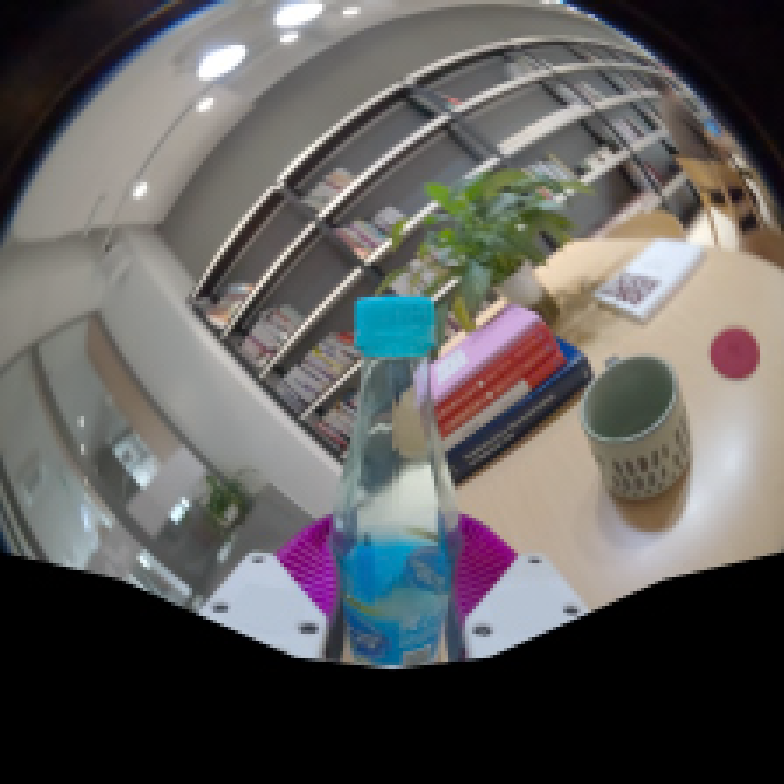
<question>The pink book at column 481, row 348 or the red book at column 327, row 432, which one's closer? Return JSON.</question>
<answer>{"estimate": "pink book"}</answer>
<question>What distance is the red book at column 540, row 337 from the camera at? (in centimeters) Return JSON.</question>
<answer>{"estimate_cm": 34.7}</answer>
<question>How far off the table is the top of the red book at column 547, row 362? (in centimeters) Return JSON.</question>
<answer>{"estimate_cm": 8.0}</answer>
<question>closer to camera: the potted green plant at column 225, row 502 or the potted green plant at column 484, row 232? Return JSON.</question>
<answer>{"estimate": "potted green plant at column 484, row 232"}</answer>
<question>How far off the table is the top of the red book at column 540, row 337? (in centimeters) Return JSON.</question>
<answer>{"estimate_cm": 10.9}</answer>
